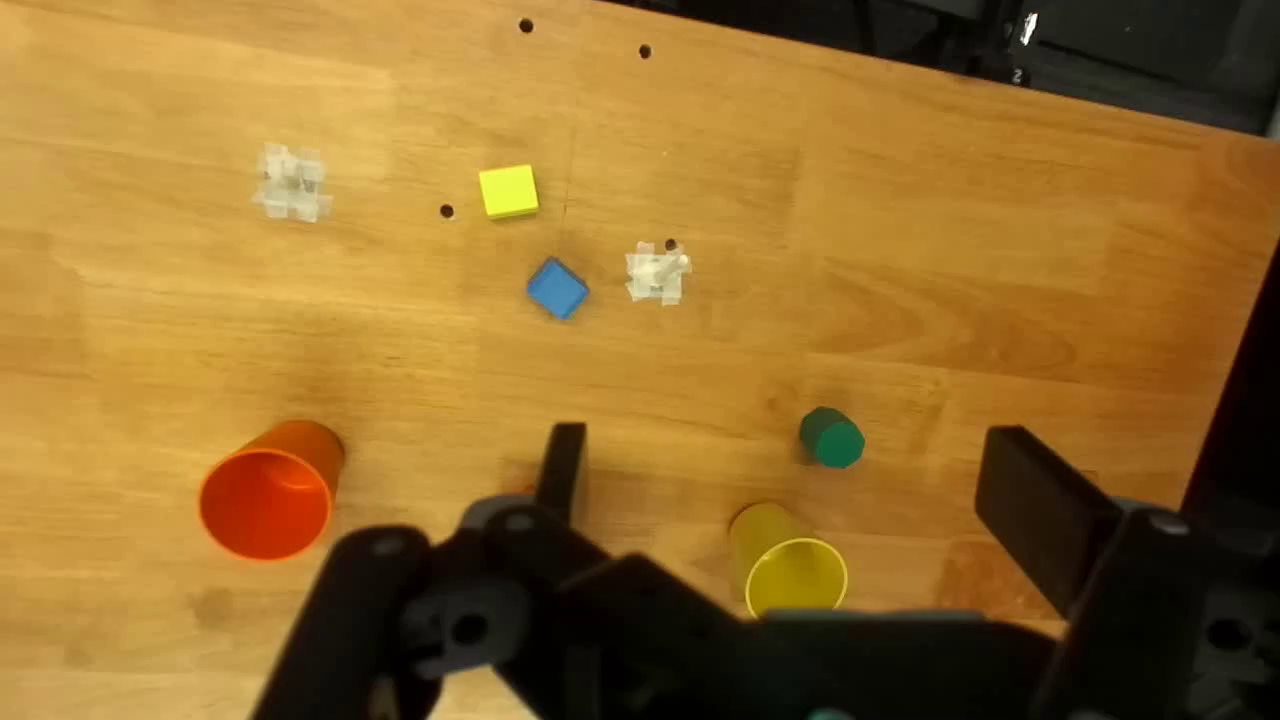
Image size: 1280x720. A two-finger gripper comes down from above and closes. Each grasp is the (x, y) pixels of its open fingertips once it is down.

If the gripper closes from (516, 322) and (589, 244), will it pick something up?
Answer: Yes

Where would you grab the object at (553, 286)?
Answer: [[526, 261], [588, 311]]

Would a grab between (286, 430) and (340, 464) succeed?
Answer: No

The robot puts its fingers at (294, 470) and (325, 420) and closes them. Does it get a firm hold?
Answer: Yes

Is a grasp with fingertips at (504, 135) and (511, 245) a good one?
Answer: Yes

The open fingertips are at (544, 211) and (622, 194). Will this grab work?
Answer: No

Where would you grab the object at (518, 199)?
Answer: [[470, 199], [549, 184]]

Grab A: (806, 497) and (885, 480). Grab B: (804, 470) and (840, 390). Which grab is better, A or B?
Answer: B

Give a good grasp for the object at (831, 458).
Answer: [[798, 459], [851, 404]]

